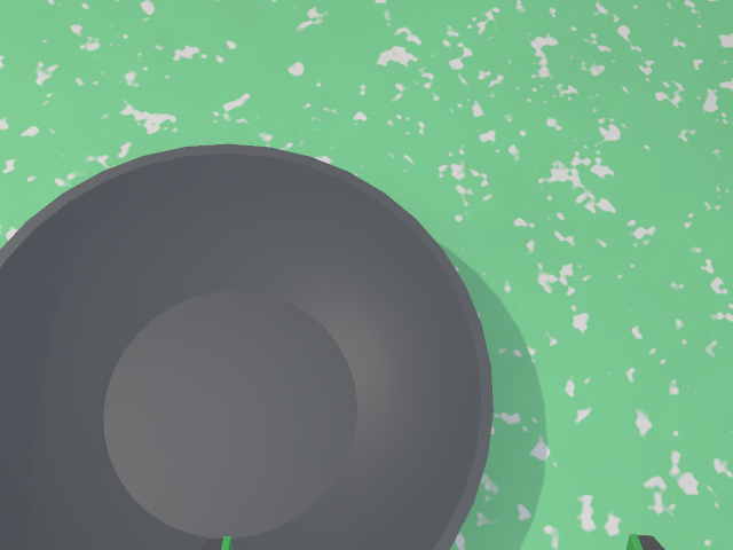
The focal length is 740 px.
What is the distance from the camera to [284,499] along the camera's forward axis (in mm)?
197

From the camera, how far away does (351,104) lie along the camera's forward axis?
25.4 cm

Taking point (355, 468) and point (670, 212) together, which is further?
point (670, 212)

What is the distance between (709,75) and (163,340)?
21.9cm

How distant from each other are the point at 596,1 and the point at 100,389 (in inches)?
8.95

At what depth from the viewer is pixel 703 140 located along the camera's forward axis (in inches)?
10.50

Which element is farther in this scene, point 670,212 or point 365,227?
point 670,212

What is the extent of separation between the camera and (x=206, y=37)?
25.8 cm

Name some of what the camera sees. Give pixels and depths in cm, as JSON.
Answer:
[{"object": "bowl", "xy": [236, 363], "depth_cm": 21.0}]

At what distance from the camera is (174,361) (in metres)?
0.208

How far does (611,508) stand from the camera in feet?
0.692

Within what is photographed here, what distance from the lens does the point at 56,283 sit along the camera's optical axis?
0.195 meters

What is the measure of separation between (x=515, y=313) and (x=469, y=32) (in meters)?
0.110

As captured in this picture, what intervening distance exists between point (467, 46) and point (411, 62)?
23 millimetres

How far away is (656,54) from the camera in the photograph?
280mm

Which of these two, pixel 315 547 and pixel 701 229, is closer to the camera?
pixel 315 547

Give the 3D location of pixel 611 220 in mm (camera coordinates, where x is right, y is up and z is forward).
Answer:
(82, 18, 249)

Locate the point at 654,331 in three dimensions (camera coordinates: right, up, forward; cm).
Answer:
(9.1, -1.8, 23.4)
